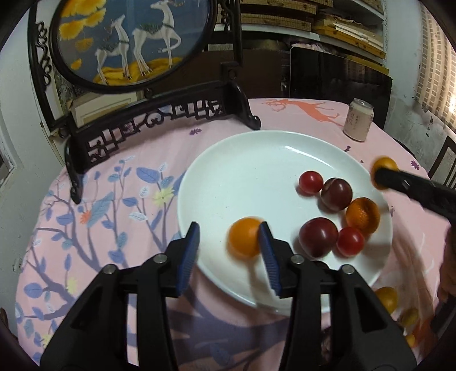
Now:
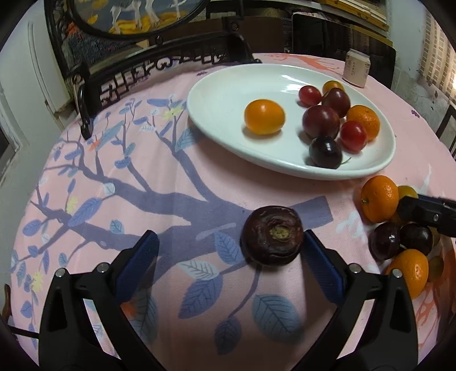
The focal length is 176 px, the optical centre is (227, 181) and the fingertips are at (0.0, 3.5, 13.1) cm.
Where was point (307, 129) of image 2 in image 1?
[303, 245]
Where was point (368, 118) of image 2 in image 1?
[368, 216]
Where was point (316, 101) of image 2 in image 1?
[317, 190]
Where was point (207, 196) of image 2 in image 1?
[201, 312]
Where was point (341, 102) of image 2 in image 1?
[342, 195]
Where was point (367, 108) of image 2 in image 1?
[367, 202]
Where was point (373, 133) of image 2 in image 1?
[371, 230]
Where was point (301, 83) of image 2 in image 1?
[303, 155]
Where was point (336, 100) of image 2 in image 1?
[337, 194]
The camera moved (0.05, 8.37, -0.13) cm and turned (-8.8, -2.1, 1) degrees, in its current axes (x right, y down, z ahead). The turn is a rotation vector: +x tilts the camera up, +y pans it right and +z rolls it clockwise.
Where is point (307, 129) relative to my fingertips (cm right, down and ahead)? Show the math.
In image 1: (303, 245)
Lens distortion: too large to triangulate
Depth ≈ 14.7 cm
Right of the camera ≈ 7.5 cm
Down from the camera ≈ -4.9 cm
From the fingertips = (right, down, depth) − fingertips = (7.5, -4.9, 14.7) − (0.0, 3.5, 13.1) = (7.5, -8.4, 1.6) cm
Would the fingertips close on that exact spot? no
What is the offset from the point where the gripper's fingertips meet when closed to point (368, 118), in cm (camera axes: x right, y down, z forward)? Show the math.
In image 1: (368, 216)
Lens distortion: too large to triangulate
Depth ≈ 13.8 cm
Right of the camera ≈ 15.6 cm
Down from the camera ≈ -7.0 cm
From the fingertips = (right, down, depth) − fingertips = (15.6, -7.0, 13.8) − (0.0, 3.5, 13.1) = (15.6, -10.5, 0.7) cm
Would the fingertips close on that exact spot? no
